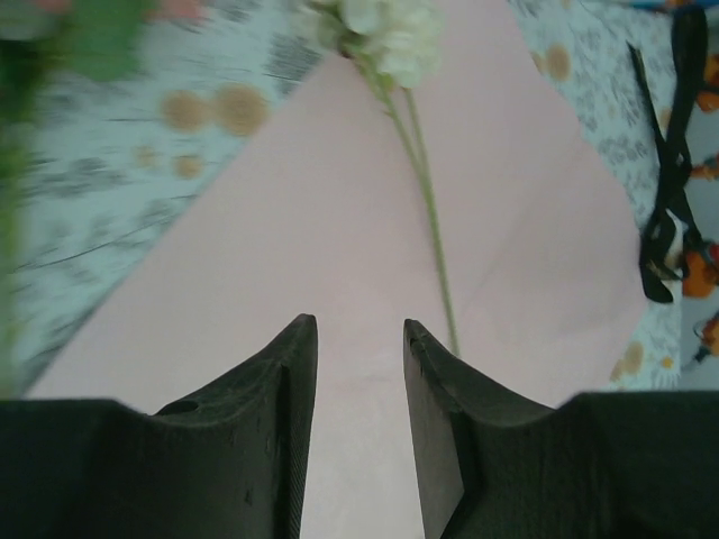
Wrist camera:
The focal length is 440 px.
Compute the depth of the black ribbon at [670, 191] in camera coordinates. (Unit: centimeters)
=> 59 cm.
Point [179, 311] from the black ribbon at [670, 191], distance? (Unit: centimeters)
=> 63 cm.
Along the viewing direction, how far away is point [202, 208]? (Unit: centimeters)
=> 32 cm.
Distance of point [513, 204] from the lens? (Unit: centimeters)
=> 46 cm.
